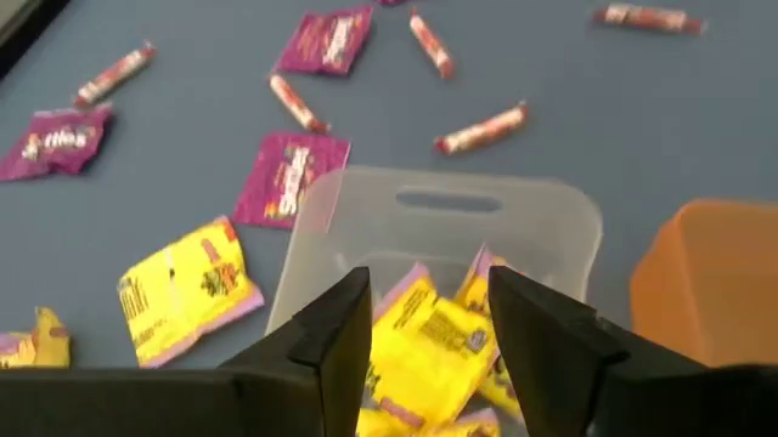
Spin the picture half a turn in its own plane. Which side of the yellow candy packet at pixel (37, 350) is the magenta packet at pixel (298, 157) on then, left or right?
left
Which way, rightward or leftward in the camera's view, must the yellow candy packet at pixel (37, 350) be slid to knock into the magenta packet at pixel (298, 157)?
rightward
